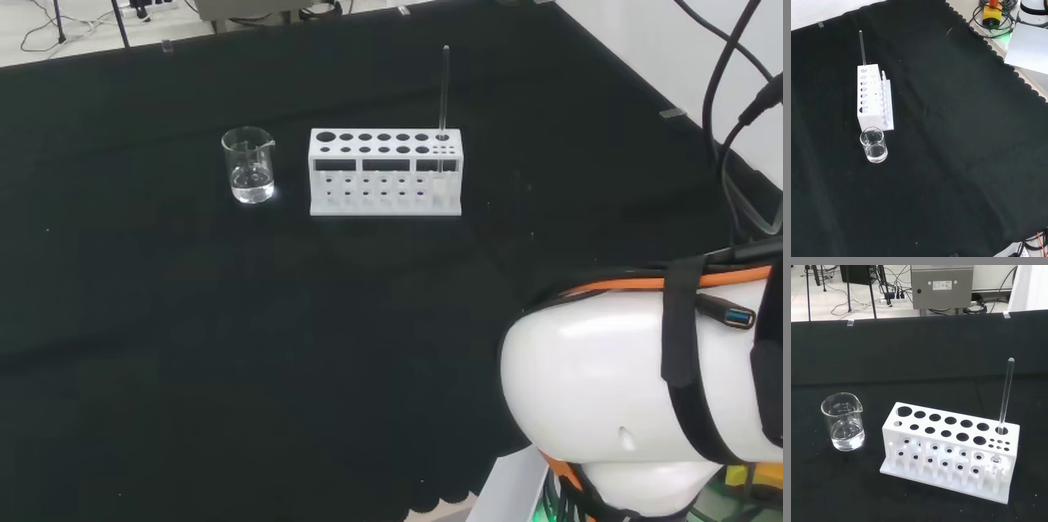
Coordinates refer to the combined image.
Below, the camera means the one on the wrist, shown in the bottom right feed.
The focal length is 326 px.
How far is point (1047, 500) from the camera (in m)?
0.551
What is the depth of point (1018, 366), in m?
0.839
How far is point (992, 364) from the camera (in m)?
0.848
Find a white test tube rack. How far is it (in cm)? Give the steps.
Location: (952, 447)
Edges: (884, 439), (1014, 464)
Span in the image = √((1014 − 884)² + (464 − 439)²) = 132 px
True span ≈ 22.7 cm
Depth = focal length × true span / span in the image = 326 × 22.7 / 132 = 56.1 cm
